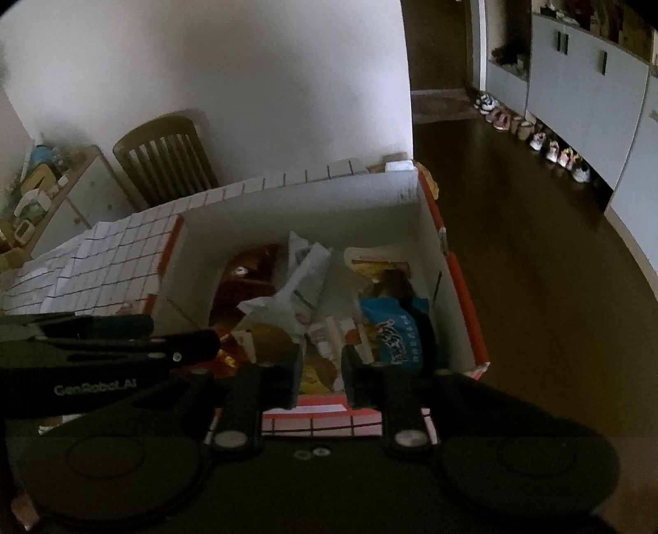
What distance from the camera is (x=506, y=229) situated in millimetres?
1281

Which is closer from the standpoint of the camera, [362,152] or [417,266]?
[417,266]

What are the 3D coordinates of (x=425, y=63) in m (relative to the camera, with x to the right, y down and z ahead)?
(0.893, -1.880, 2.065)

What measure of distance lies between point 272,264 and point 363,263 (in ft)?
0.348

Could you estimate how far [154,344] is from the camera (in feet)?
0.407

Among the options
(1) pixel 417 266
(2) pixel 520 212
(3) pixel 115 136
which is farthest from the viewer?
(2) pixel 520 212

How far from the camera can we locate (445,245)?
0.778 feet

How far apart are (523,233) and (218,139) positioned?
4.696 feet

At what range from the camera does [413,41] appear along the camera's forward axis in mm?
1902

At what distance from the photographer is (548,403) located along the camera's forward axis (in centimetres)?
79.3

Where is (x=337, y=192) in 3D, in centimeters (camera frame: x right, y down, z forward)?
(1.5, -9.1, 31.4)

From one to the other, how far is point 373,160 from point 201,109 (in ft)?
2.389

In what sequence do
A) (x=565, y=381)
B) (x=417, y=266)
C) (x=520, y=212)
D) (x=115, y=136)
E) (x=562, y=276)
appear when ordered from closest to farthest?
(x=417, y=266) → (x=565, y=381) → (x=115, y=136) → (x=562, y=276) → (x=520, y=212)

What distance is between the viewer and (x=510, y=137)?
1.749 meters

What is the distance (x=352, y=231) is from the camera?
0.354m

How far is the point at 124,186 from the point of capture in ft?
3.722

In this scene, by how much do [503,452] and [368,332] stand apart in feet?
0.748

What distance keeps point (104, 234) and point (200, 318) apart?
1.384ft

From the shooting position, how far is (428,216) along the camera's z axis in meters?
0.272

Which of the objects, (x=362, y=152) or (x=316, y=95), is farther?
(x=362, y=152)

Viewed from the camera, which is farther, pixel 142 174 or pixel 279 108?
pixel 142 174

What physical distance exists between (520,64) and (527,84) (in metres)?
0.210

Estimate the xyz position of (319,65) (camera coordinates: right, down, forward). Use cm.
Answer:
(-1.0, -73.6, 86.7)
